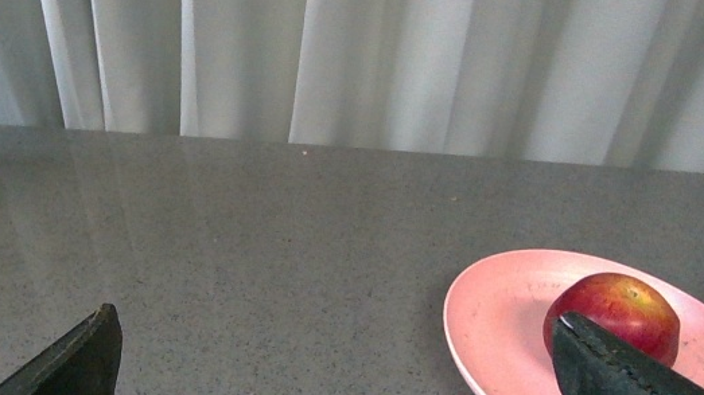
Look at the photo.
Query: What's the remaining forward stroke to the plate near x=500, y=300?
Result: roughly 28.7cm
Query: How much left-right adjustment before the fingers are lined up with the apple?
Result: right 22.0cm
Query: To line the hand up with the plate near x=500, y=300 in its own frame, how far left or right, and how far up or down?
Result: right 18.1cm, down 22.7cm
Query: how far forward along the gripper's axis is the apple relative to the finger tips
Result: roughly 20.5cm
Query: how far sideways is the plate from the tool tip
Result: right 18.1cm
